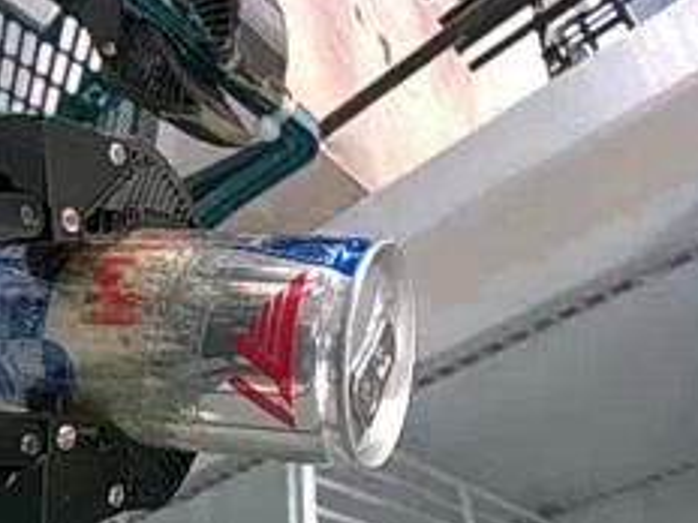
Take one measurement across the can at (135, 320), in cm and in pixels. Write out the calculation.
Actual size ≈ 4.4 cm
Edge pixels: (126, 430), (144, 232)
Size in pixels = √((144 − 126)² + (430 − 232)²) = 199 px
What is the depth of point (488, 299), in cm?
30.7
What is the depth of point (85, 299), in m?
0.138
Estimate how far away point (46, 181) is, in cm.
12.6
